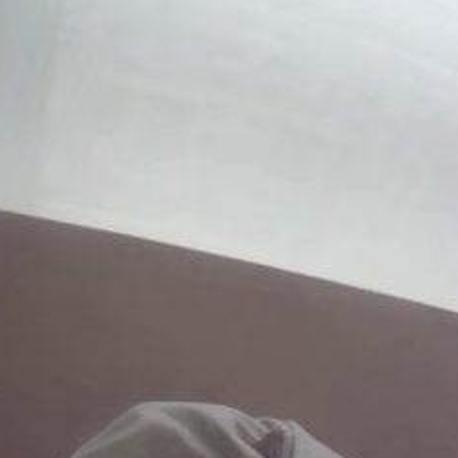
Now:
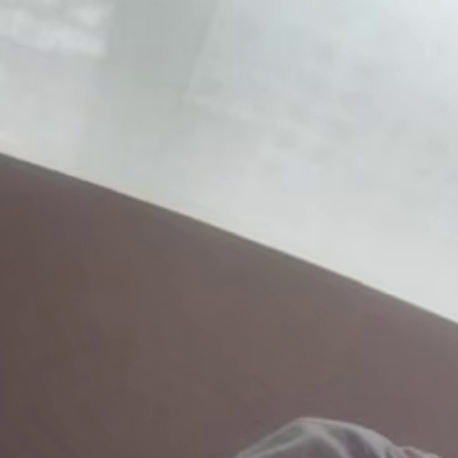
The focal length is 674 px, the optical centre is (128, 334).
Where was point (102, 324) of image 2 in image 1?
out of view
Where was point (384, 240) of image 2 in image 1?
[254, 209]
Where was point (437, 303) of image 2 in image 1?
[322, 263]
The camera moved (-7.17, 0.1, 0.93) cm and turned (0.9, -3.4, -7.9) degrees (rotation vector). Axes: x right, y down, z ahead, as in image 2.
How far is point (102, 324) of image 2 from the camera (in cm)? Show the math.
Match in image 1: out of view, so can't triangulate
Depth by eye ≈ 40.0 cm
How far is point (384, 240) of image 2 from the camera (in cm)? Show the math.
Match in image 1: (254, 209)
Lens distortion: too large to triangulate
Depth by eye ≈ 58.0 cm
